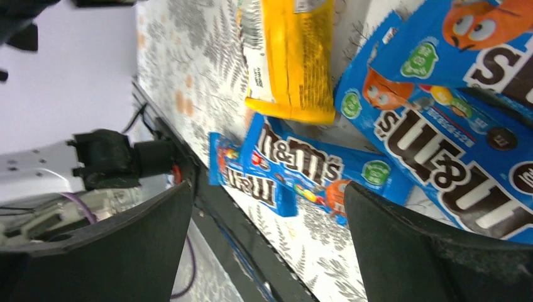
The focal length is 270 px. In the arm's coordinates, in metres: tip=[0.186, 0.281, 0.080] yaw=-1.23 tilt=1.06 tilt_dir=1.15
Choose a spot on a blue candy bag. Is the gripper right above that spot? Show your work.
Blue candy bag: at (228, 175)
Where the gripper would land: (329, 171)
Offset right in the image ~ -0.137 m
Offset up in the image ~ -0.036 m
Image right, in the arm's axes = (cos(yaw), sin(yaw)) = (cos(-1.23), sin(-1.23)) = (0.334, -0.942)
Image up, in the arm's axes = (-sin(yaw), cos(yaw)) = (0.942, 0.334)
Move = offset right * image right + offset up * image up = -0.137 * (0.334, -0.942) + (-0.036) * (0.942, 0.334) = (-0.080, 0.117) m
New position = tip + move = (0.186, 0.281) + (-0.080, 0.117) = (0.106, 0.398) m
Distance to move = sqrt((-0.080)**2 + 0.117**2) = 0.142 m
Lined up (within 0.02 m)? 0.142 >= 0.02, so no
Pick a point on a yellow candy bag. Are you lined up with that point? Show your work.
Yellow candy bag: at (287, 25)
Where the gripper would land: (329, 171)
Offset right in the image ~ -0.001 m
Offset up in the image ~ 0.084 m
Image right, in the arm's axes = (cos(yaw), sin(yaw)) = (cos(-1.23), sin(-1.23)) = (0.334, -0.942)
Image up, in the arm's axes = (-sin(yaw), cos(yaw)) = (0.942, 0.334)
Move = offset right * image right + offset up * image up = -0.001 * (0.334, -0.942) + 0.084 * (0.942, 0.334) = (0.079, 0.029) m
New position = tip + move = (0.186, 0.281) + (0.079, 0.029) = (0.265, 0.310) m
Distance to move = sqrt(0.079**2 + 0.029**2) = 0.084 m
Lined up (within 0.02 m)? 0.084 >= 0.02, so no
